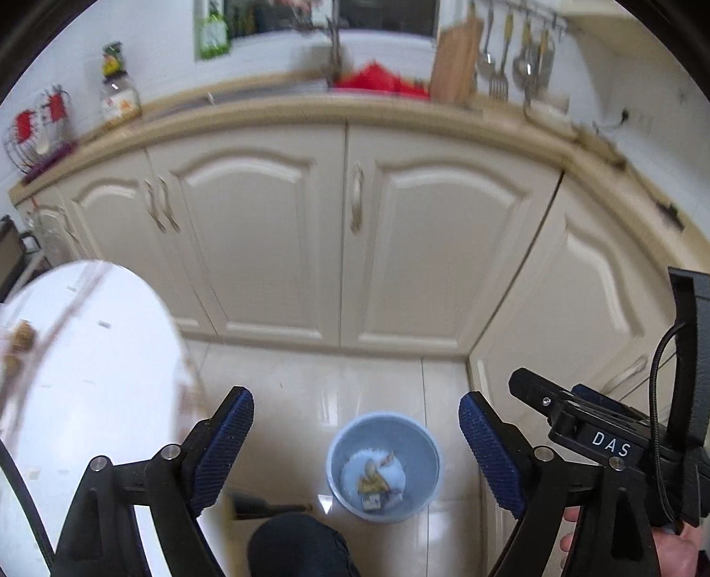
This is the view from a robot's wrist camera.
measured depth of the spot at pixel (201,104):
0.72m.
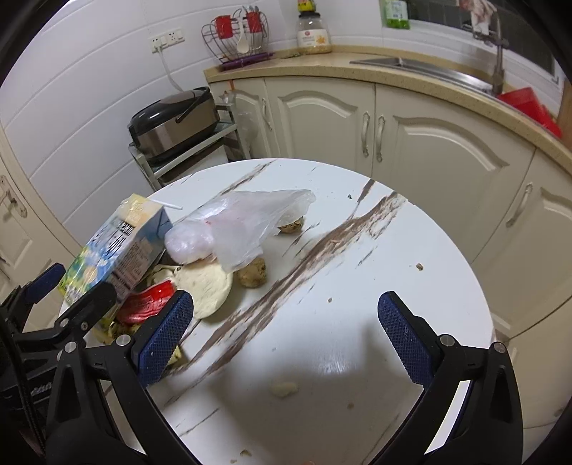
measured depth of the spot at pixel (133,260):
0.15m.
